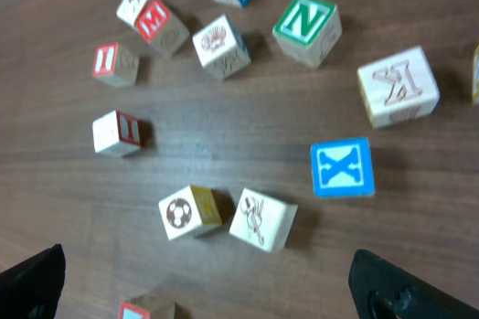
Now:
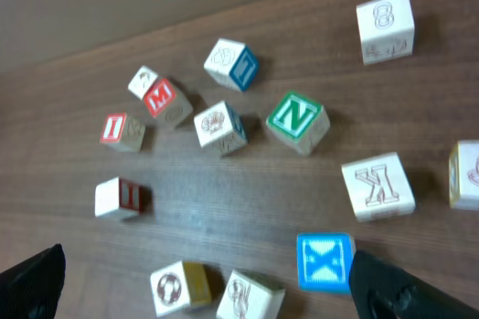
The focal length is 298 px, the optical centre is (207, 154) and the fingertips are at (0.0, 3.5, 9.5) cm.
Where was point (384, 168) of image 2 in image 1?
[406, 64]
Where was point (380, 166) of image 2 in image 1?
[401, 63]
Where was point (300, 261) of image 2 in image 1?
[315, 170]
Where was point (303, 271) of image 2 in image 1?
[319, 178]
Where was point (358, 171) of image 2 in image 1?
[377, 71]
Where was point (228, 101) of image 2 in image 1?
[229, 16]
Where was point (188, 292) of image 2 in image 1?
[199, 214]
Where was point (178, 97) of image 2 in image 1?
[173, 19]
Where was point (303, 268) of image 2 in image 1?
[319, 176]
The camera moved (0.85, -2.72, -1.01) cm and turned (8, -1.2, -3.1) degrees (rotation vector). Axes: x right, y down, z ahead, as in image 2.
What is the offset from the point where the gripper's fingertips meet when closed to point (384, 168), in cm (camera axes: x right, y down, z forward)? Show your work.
In image 1: (406, 64)
Lens distortion: small
Without the rotation = (406, 64) rotated by (-8, 1.2, 3.1) degrees = (413, 118)
Disparity in y = 118 - 168 = -50 px
Pixels from centre = 118 - 154 = -36 px
Depth = (focal length * move down - pixels from centre * move ahead) / disparity = (298 * (-2.72) - (-36) * (-1.01)) / (-50) = (-810.56 - 36.36) / (-50) = -846.92 / (-50) = 16.9 cm
Right of the camera: about 10.2 cm
Down from the camera: about 0.8 cm
From the fingertips = (right, down, depth) - fingertips = (10.2, 0.8, 16.9) - (0.0, 3.5, 9.5) = (10.2, -2.7, 7.4) cm
Between the fingers? no
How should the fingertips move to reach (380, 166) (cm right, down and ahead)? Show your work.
In image 1: (401, 63)
Lens distortion: small
Without the rotation = (401, 63) rotated by (-8, 1.2, 3.1) degrees = (408, 116)
Disparity in y = 116 - 166 = -50 px
Pixels from centre = 116 - 154 = -38 px
Depth = (focal length * move down - pixels from centre * move ahead) / disparity = (298 * (-2.72) - (-38) * (-1.01)) / (-50) = (-810.56 - 38.38) / (-50) = -848.94 / (-50) = 17.0 cm
Right of the camera = (x - centre x) * depth / focal length = (380 - 207) * 17.0 / 298 = 9.9 cm
Down from the camera = (y - centre y) * depth / focal length = (166 - 154) * 17.0 / 298 = 0.7 cm
From the fingertips = (right, down, depth) - fingertips = (9.9, 0.7, 17.0) - (0.0, 3.5, 9.5) = (9.9, -2.8, 7.5) cm
Between the fingers? no
